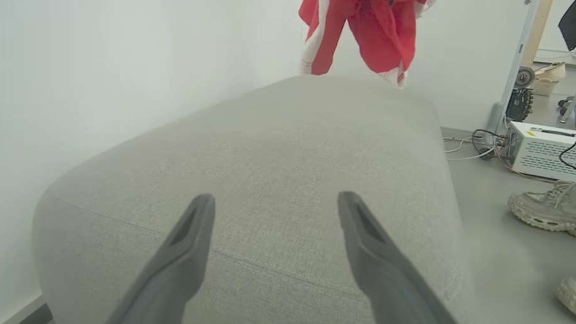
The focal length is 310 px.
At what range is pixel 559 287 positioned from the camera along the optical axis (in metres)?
0.607

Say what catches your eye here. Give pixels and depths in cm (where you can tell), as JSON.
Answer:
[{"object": "seat", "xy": [282, 140]}, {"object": "white wall", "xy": [34, 64], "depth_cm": 49.3}, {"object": "white box", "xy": [551, 153], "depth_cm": 107.5}]

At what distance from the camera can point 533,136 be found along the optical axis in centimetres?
110.4

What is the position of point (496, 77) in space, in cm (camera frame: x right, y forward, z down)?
(87.0, 130.2, -35.5)

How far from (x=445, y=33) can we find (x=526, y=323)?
112.7cm

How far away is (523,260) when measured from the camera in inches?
29.11

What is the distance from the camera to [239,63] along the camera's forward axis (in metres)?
1.044

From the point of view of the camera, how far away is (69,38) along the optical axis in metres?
0.538

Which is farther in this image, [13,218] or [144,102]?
[144,102]

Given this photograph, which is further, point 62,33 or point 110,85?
point 110,85

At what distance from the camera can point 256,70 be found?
3.780 ft

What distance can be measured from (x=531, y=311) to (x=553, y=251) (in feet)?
0.870

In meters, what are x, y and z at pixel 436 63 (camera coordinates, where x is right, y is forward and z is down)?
(0.639, 1.355, -0.426)

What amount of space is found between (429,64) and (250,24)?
2.643ft

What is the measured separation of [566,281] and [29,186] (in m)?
1.049

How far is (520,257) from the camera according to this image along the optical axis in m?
0.752

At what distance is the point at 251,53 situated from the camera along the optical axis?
3.609ft

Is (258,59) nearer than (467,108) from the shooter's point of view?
Yes
